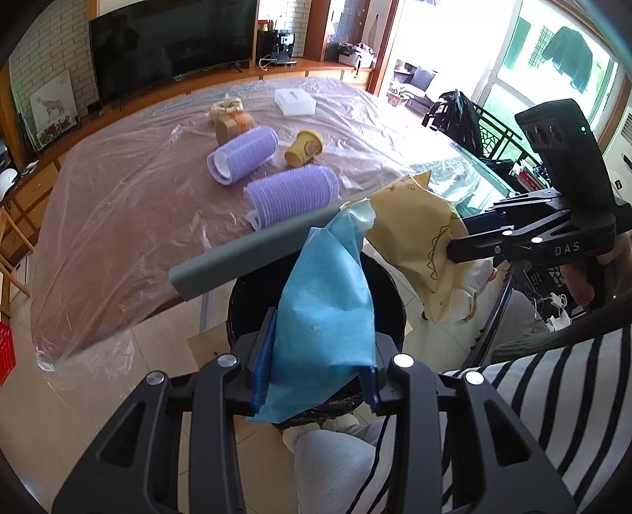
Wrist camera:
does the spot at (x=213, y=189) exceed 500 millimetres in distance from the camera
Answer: no
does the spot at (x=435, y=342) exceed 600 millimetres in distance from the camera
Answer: yes
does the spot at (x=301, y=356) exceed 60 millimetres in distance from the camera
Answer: yes
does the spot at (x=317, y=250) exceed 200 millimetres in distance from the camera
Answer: no
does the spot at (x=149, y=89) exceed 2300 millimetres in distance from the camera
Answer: no
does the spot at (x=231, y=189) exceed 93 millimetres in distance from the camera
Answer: yes
